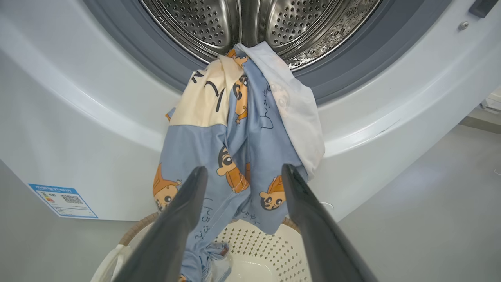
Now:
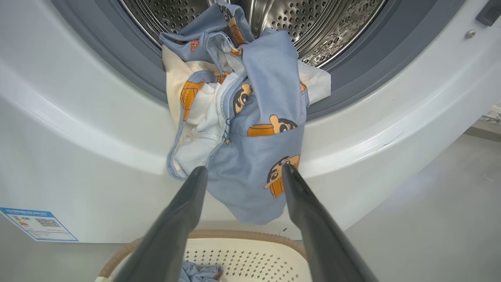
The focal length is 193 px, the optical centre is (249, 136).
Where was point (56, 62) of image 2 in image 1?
[84, 52]
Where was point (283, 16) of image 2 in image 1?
[290, 7]
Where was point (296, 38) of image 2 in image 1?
[303, 29]
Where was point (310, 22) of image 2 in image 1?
[318, 13]
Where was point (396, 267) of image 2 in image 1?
[395, 254]
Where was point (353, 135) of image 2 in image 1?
[351, 122]
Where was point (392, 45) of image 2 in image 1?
[389, 36]
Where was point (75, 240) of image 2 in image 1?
[95, 217]
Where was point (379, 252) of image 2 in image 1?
[379, 239]
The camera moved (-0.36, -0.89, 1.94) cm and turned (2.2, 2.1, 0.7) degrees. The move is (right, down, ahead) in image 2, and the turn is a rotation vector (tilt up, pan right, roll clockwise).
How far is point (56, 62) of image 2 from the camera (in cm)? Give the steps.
Match in image 1: (84, 52)
Lens distortion: too large to triangulate
Depth by eye ≈ 14.0 cm
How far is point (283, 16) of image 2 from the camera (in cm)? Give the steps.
Match in image 1: (290, 7)
Lens distortion: small
Corrected for the turn = (290, 7) rotated by (-2.2, -2.1, -0.7) degrees = (280, 18)
Disparity in x = 280 - 283 = -3 px, too small to triangulate
Depth by eye ≈ 43.3 cm
